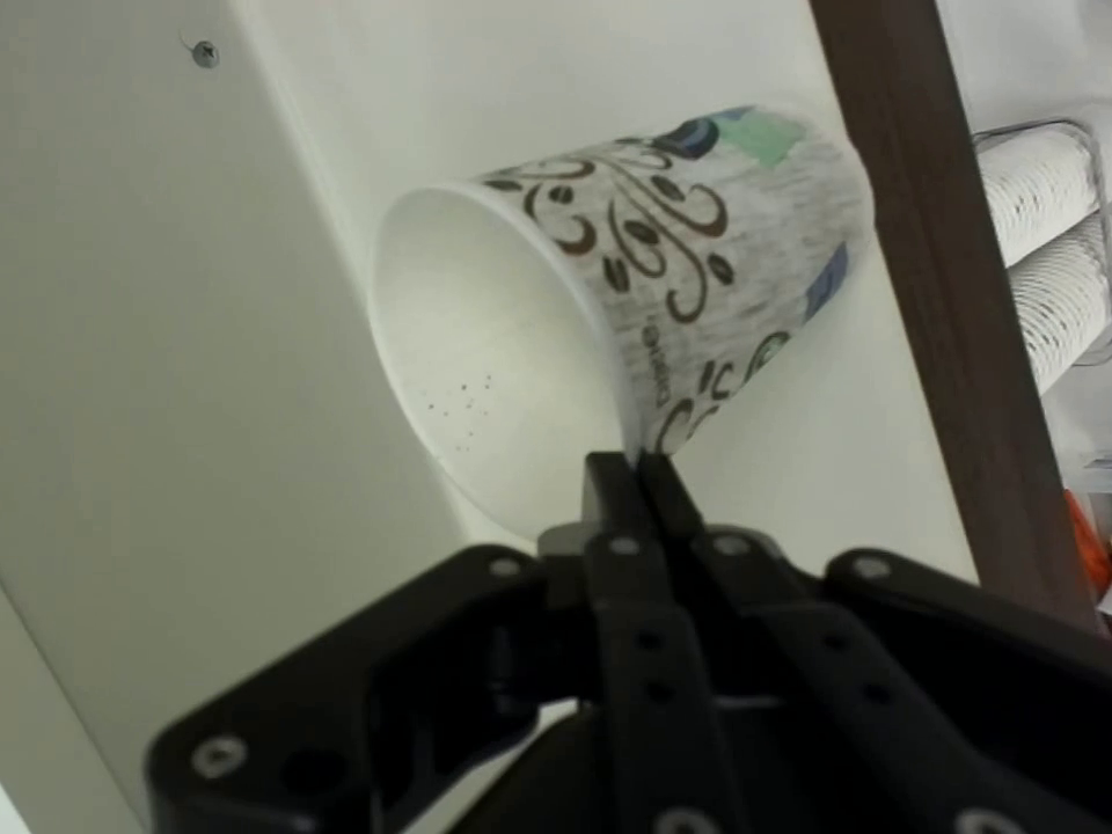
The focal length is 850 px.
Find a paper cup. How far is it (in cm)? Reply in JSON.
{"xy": [605, 276], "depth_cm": 15.8}
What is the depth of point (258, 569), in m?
0.463
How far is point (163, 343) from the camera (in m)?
0.427
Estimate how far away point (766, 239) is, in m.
0.190
